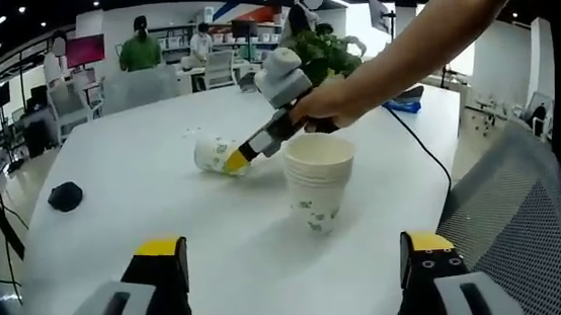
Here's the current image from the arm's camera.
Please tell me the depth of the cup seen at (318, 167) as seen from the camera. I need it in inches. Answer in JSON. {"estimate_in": 7.6}
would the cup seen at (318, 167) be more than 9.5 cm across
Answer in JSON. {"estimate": false}
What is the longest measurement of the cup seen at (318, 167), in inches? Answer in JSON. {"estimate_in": 4.3}
